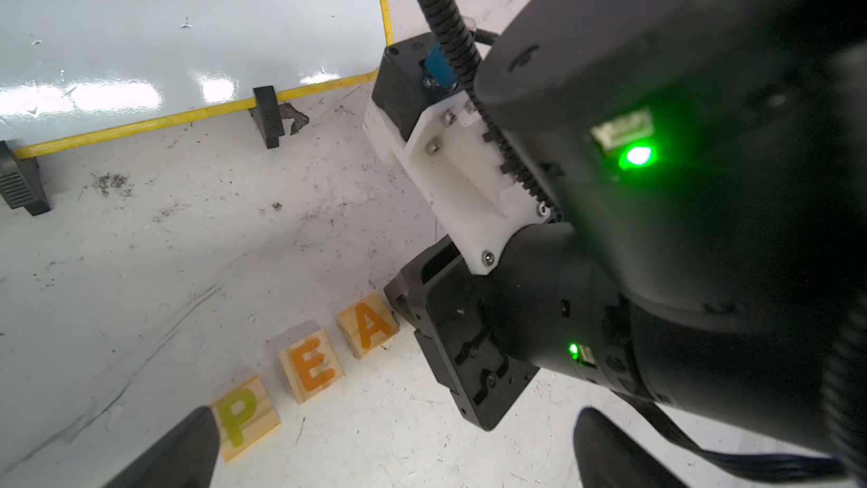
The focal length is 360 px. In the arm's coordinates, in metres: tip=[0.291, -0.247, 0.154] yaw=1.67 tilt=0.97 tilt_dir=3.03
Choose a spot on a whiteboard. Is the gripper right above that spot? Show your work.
Whiteboard: at (77, 23)
Where the gripper would land: (334, 422)
Offset right in the image: about -0.161 m
Offset up in the image: about 0.180 m
Image right, in the arm's axes = (cos(yaw), sin(yaw)) = (cos(1.67), sin(1.67)) = (-0.099, 0.995)
Image up, in the arm's axes = (-sin(yaw), cos(yaw)) = (-0.995, -0.099)
Move = offset right * image right + offset up * image up = -0.161 * (-0.099, 0.995) + 0.180 * (-0.995, -0.099) = (-0.163, -0.178) m
Goal = tip + move = (0.291, -0.247) + (-0.163, -0.178) = (0.128, -0.425) m
Distance to move = sqrt((-0.163)^2 + (-0.178)^2) = 0.241 m
Lined up (within 0.02 m)? 0.241 >= 0.02, so no
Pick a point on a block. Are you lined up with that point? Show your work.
Block: at (246, 414)
Where the gripper would land: (334, 422)
Offset right in the image: about -0.049 m
Offset up in the image: about 0.004 m
Image right, in the arm's axes = (cos(yaw), sin(yaw)) = (cos(1.67), sin(1.67)) = (-0.099, 0.995)
Image up, in the arm's axes = (-sin(yaw), cos(yaw)) = (-0.995, -0.099)
Move = offset right * image right + offset up * image up = -0.049 * (-0.099, 0.995) + 0.004 * (-0.995, -0.099) = (0.001, -0.049) m
Goal = tip + move = (0.291, -0.247) + (0.001, -0.049) = (0.292, -0.296) m
Distance to move = sqrt(0.001^2 + (-0.049)^2) = 0.049 m
Lined up (within 0.02 m)? 0.049 >= 0.02, so no
